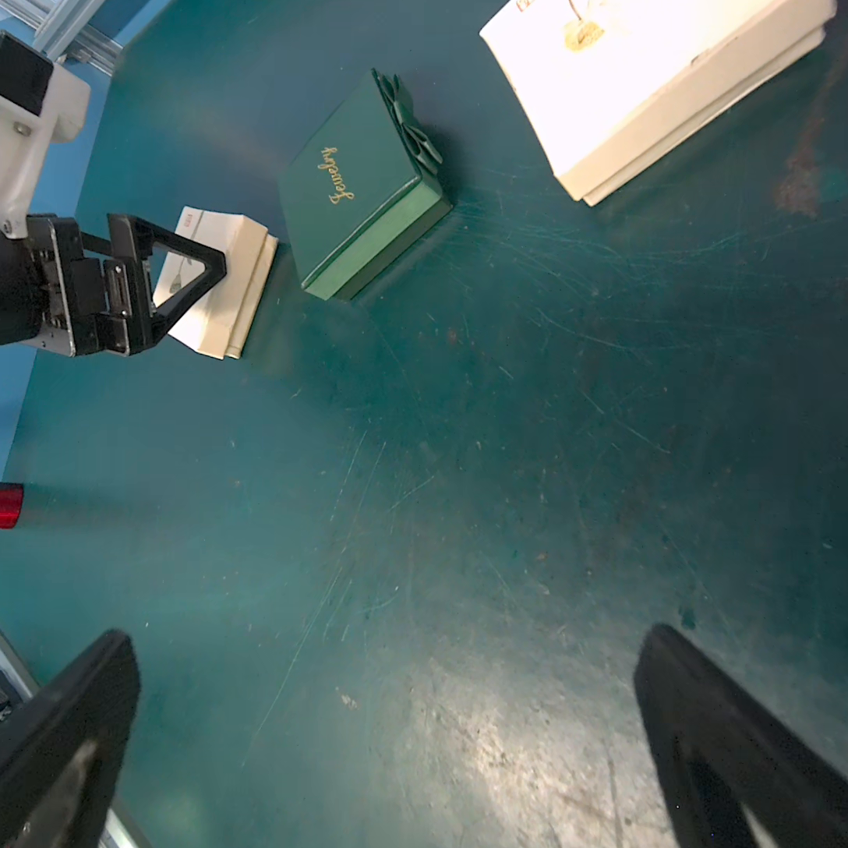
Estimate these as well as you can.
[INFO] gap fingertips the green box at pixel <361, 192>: 21.8 centimetres
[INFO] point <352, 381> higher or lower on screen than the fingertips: higher
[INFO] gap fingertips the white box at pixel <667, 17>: 20.4 centimetres
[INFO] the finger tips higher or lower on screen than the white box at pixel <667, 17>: lower
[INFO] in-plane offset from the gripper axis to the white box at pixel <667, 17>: 9.2 centimetres right / 10.9 centimetres up
